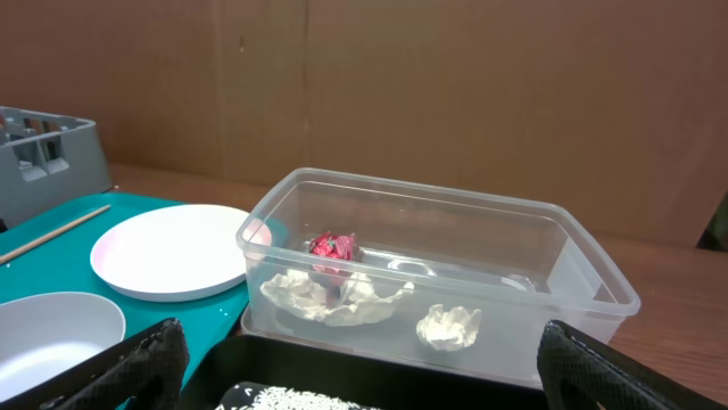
What depth does the camera see the teal tray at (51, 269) at? Roughly is fine. -> Around 386 millimeters.
gripper to the teal tray: go left or go right? -> Should be left.
